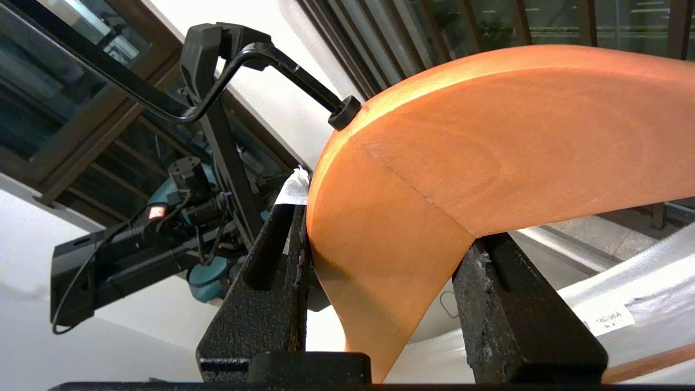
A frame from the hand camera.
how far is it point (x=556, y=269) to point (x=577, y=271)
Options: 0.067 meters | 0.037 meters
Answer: 0.067 meters
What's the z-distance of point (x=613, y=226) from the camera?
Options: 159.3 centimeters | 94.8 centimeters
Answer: 94.8 centimeters
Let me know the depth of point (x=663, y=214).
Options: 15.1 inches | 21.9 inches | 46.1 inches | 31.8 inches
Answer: 31.8 inches
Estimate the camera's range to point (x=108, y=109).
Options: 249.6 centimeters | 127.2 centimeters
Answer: 127.2 centimeters
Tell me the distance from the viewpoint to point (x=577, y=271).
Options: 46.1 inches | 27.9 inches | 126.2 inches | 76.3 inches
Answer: 46.1 inches
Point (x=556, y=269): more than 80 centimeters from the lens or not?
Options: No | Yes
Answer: Yes
